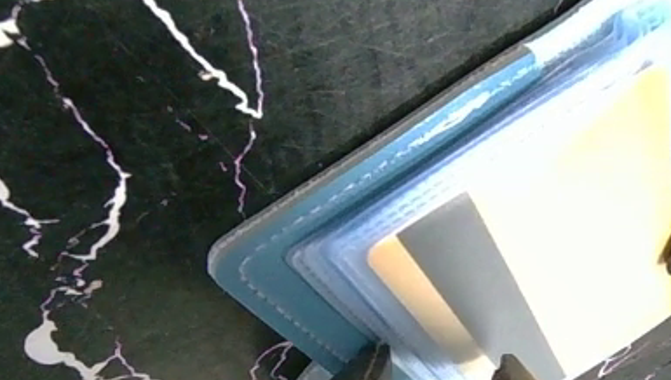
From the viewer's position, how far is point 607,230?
137 millimetres

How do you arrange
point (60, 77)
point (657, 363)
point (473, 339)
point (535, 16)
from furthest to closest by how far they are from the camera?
point (657, 363), point (473, 339), point (535, 16), point (60, 77)

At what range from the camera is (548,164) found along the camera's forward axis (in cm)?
11.9

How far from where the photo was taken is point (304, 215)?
114mm

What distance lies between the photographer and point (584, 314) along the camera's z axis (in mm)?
156

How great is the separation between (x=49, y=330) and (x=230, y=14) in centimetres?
5.4

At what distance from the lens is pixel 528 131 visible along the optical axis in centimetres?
11.2

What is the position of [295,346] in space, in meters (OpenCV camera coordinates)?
(-0.007, 0.029, 0.141)

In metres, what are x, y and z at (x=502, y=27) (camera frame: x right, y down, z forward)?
(0.024, -0.023, 0.108)

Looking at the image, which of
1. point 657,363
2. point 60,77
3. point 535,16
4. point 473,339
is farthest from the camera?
point 657,363

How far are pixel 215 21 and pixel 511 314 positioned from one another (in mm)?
85

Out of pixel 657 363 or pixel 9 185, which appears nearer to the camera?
pixel 9 185

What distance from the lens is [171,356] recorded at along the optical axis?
5.03 inches

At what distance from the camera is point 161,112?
0.316 ft

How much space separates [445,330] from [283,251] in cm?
4.3

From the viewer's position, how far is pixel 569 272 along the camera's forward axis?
0.468ft

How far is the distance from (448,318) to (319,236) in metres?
0.038

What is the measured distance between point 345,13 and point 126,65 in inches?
1.05

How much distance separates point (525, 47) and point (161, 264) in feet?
0.201

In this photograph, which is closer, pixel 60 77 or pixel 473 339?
pixel 60 77

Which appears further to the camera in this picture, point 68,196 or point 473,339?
point 473,339

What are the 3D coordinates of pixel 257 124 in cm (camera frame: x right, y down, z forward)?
(-1.0, -0.8, 10.3)

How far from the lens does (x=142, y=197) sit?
10.4 centimetres
